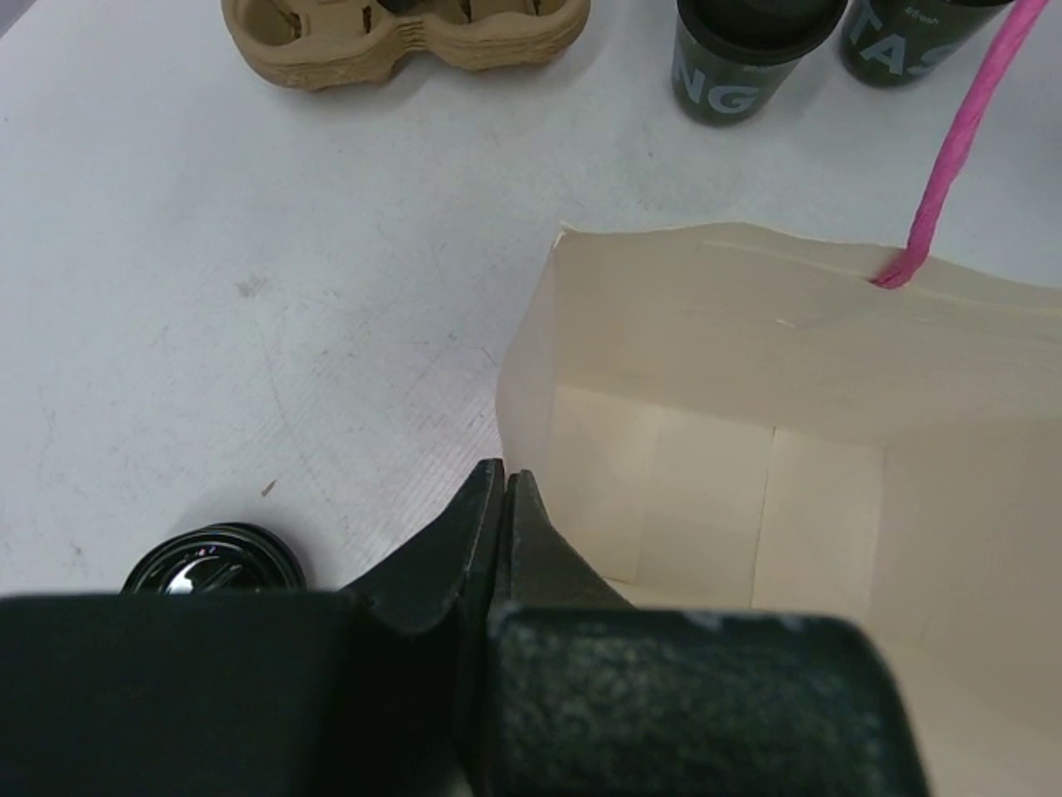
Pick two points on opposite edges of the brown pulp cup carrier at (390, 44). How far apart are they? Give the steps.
Real size ~ 19.1 cm
Edge pixels: (236, 44), (569, 44)
Size in pixels = 569 - 236 = 333 px
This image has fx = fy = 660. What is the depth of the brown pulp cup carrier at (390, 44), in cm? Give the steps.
Distance = focal length * real size / size in pixels = 660 * 19.1 / 333 = 37.9 cm
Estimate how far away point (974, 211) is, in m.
0.412
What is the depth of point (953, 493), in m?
0.331
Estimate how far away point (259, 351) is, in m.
0.412
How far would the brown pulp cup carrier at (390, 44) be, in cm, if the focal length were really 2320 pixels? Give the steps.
Distance = focal length * real size / size in pixels = 2320 * 19.1 / 333 = 133.1 cm
